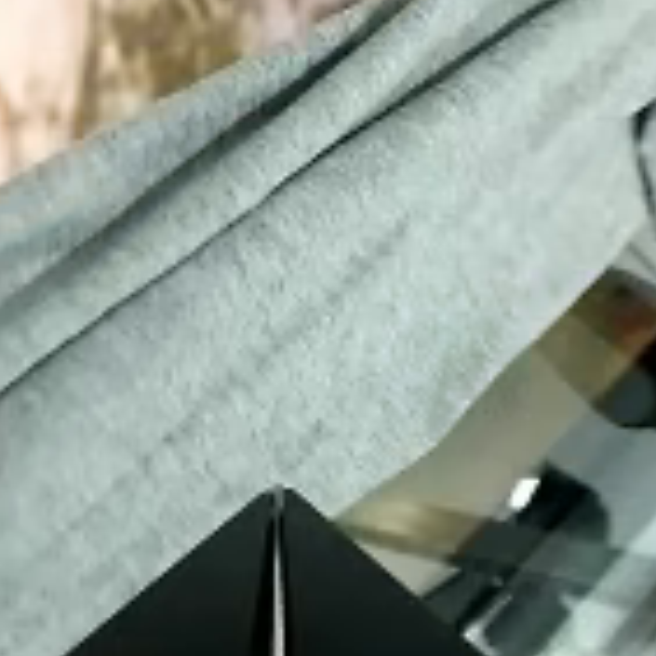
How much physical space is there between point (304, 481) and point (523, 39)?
0.142m

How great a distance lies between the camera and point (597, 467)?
0.475m

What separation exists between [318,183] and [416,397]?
89mm

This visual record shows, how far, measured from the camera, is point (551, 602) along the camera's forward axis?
48.8 cm

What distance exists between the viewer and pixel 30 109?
226 millimetres

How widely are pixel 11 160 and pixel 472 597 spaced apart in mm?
283

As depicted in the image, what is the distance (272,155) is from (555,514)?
25.3 centimetres

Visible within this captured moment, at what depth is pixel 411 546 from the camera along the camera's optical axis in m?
0.390

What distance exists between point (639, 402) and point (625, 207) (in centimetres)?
11.1

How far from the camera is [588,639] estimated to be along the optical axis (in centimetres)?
52.4

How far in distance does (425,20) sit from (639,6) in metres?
0.103

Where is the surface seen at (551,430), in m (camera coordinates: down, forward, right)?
(0.040, 0.435, 0.086)

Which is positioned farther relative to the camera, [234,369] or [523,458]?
[523,458]

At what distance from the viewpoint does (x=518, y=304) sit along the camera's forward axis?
37.3cm

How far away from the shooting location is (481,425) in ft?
1.296

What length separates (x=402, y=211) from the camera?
30.9 cm

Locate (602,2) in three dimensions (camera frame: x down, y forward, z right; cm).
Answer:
(-9.8, 34.5, 8.3)

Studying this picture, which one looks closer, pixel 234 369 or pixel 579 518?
pixel 234 369

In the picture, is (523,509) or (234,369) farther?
(523,509)

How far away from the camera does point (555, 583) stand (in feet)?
1.590

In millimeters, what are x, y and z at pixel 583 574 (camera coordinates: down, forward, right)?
(110, 499, 113)
